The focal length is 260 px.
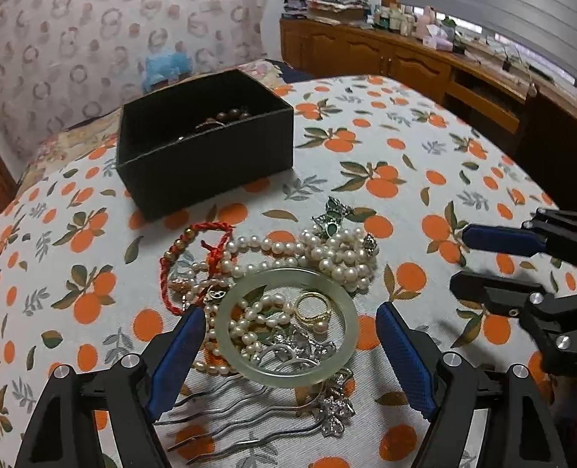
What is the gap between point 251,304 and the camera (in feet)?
0.47

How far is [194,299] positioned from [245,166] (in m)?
0.10

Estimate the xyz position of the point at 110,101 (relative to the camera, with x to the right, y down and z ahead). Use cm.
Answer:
(-132.5, -99.5, 145.6)

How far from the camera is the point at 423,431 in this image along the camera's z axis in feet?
0.31

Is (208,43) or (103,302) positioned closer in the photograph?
(103,302)

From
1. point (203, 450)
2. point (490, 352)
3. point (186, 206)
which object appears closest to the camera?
point (203, 450)

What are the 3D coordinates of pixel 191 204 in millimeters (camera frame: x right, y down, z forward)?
(-74, -23, 192)

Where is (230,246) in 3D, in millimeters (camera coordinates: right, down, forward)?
(-37, 8, 163)

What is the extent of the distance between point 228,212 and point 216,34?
6.813 feet

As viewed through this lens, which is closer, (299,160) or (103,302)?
(103,302)

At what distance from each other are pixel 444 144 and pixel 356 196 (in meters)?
0.16

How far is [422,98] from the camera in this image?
334 mm

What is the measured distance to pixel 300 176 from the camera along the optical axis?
0.21 meters

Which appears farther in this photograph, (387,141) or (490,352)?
(387,141)

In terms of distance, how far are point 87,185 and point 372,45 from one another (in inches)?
61.72

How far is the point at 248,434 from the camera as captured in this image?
0.331ft

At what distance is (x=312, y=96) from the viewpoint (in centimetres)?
31.2

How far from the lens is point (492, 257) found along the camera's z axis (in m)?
0.16

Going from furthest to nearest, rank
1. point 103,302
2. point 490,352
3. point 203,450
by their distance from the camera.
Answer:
point 103,302
point 490,352
point 203,450

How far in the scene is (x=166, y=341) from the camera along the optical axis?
84 mm

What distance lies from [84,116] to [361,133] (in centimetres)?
211.0

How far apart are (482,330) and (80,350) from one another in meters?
0.26

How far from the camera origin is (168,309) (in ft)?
0.47
